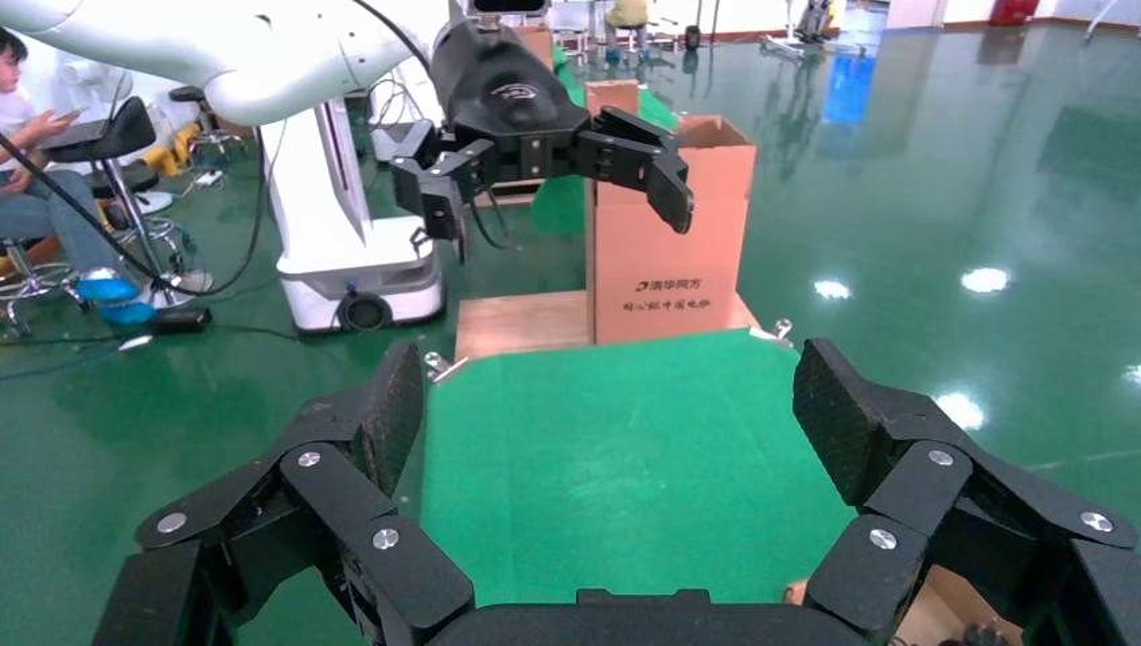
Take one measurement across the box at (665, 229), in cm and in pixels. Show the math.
Physical size: about 38.0 cm
Opposite edges: (587, 231), (745, 228)
Size in the image = sqrt((745 - 587)^2 + (231 - 228)^2) = 158 px
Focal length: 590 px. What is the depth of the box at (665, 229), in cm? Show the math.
Distance = focal length * physical size / size in the image = 590 * 38.0 / 158 = 141.9 cm
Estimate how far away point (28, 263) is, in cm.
248.1
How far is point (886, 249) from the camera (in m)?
2.424
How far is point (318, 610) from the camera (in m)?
1.238
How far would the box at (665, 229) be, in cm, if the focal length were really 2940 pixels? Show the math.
Distance = focal length * physical size / size in the image = 2940 * 38.0 / 158 = 707.1 cm
